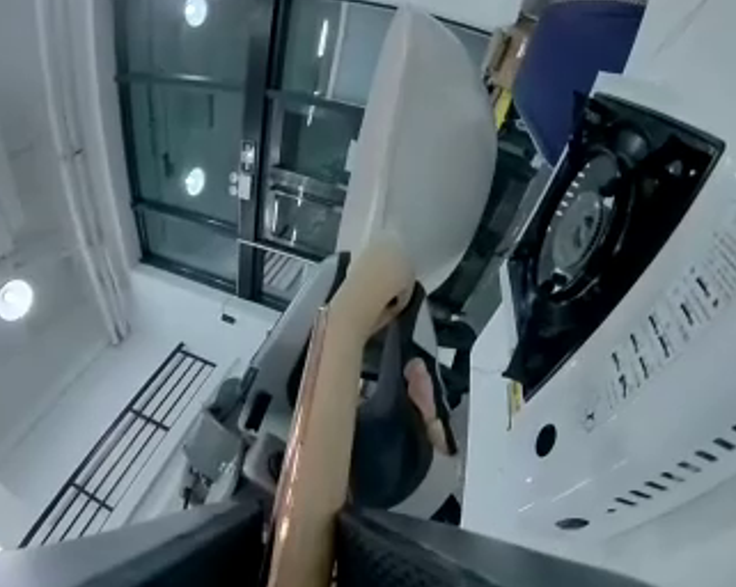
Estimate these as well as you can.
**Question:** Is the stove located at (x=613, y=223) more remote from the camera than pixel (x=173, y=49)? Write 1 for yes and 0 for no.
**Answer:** 0

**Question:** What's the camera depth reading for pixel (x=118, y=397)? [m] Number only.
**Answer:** 3.94

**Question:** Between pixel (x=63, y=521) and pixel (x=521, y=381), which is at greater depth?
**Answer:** pixel (x=63, y=521)

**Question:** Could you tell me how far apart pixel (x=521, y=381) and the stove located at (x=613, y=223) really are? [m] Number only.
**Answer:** 0.13

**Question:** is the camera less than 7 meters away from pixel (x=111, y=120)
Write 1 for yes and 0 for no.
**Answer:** 1

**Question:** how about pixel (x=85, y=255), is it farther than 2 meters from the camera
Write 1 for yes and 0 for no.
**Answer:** 1

